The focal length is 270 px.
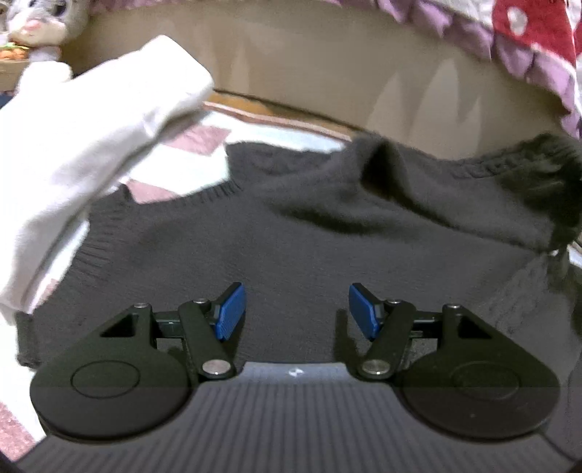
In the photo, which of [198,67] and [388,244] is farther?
[198,67]

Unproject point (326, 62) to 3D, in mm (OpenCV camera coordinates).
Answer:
(48, -239, 338)

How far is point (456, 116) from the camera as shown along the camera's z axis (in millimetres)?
315

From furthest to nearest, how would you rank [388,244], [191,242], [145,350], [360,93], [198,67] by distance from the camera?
1. [360,93]
2. [198,67]
3. [388,244]
4. [191,242]
5. [145,350]

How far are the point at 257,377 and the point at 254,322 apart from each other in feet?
0.405

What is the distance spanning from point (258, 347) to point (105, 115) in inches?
10.15

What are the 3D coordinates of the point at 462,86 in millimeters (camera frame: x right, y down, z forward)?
(230, -194, 280)

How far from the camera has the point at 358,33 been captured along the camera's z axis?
28.8cm

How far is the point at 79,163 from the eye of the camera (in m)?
0.189

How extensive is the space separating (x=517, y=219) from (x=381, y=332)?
16.51 inches

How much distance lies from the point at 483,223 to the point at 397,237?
14.8 cm

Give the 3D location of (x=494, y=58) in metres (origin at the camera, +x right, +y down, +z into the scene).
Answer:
(0.260, -0.220, 0.226)

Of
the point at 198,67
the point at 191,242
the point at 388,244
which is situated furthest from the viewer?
the point at 198,67

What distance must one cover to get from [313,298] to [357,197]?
107mm

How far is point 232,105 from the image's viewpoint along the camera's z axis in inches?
14.14

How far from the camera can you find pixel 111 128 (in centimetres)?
21.4

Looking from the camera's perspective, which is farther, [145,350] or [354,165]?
[354,165]

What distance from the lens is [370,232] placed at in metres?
0.242

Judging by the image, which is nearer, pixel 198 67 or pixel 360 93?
pixel 198 67

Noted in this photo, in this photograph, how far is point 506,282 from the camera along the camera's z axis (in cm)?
22.9

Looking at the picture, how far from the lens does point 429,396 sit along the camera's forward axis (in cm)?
4.7

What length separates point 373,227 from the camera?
24.2 cm

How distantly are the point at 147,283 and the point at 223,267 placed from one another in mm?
60
